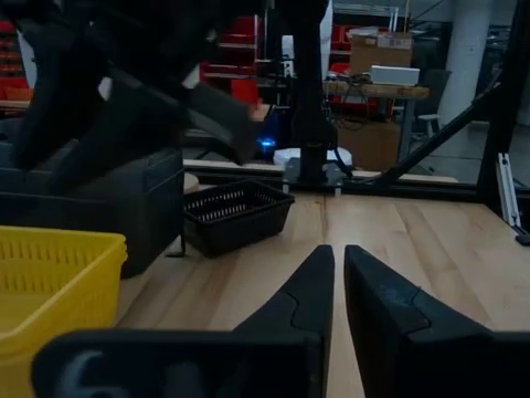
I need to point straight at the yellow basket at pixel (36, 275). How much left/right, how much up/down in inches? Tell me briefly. Approximately 10.9 inches left and 5.0 inches down.
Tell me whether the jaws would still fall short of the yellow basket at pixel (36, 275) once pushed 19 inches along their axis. no
